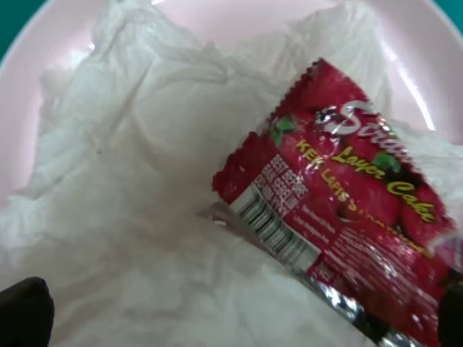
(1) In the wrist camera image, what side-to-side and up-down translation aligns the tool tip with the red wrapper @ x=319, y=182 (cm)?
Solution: right by 2.3 cm, then up by 1.0 cm
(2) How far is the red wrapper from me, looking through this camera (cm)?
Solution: 12.7 cm
